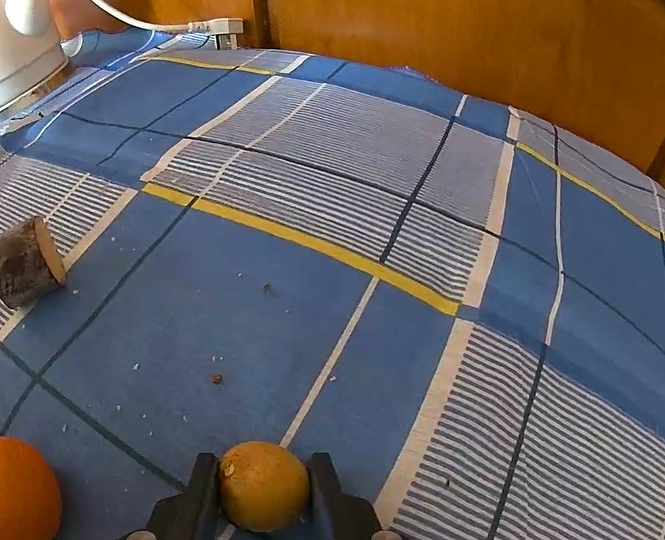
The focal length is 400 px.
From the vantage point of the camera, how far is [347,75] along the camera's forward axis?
0.944 ft

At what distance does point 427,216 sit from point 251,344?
10.3cm

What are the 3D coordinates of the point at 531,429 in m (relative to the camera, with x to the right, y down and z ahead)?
(0.076, 0.053, 0.126)

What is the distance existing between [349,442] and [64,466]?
10.1cm

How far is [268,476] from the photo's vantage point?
0.09 metres

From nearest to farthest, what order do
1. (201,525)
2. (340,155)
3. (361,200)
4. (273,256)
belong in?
(201,525) < (273,256) < (361,200) < (340,155)

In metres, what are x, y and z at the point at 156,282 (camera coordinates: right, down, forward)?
(-0.073, 0.003, 0.156)

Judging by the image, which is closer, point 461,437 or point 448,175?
point 461,437

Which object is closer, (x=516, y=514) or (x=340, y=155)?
(x=516, y=514)

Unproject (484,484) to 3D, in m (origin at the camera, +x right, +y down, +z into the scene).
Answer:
(0.054, 0.067, 0.113)

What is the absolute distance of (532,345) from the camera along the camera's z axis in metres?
0.15

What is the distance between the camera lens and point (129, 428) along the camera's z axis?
0.12 meters

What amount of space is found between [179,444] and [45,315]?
8.9 cm

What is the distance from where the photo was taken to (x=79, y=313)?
14.4 centimetres

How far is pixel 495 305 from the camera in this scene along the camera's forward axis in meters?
0.16

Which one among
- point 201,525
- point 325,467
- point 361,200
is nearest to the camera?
point 201,525

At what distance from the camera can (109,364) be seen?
0.13 m

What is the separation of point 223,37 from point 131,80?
106mm

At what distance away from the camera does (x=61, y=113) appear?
0.25 metres

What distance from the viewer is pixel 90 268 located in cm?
15.9

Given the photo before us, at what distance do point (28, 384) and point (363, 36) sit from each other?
0.36 m

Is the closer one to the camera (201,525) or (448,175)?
(201,525)
